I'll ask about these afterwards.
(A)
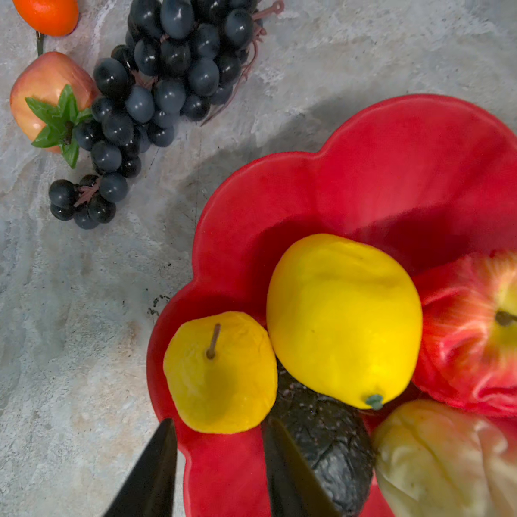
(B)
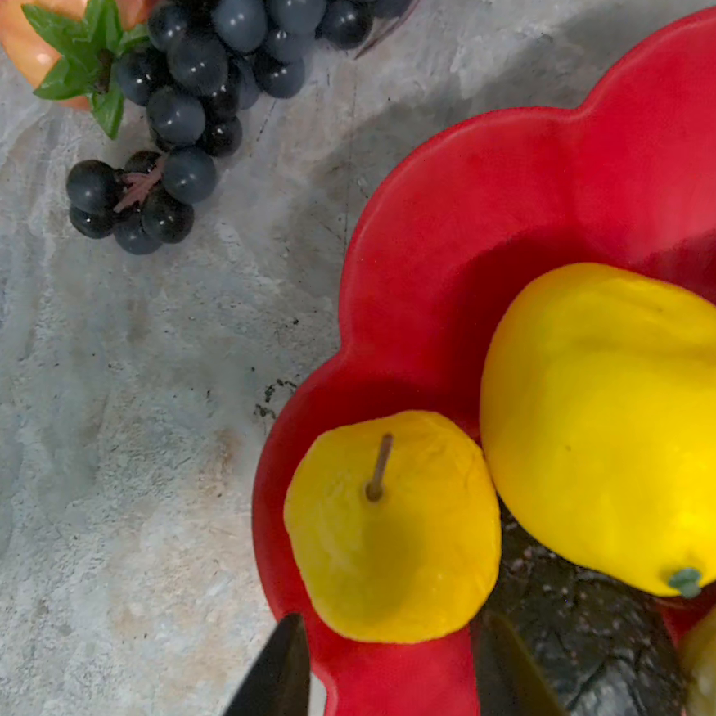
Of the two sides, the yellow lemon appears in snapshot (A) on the right.
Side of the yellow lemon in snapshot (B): right.
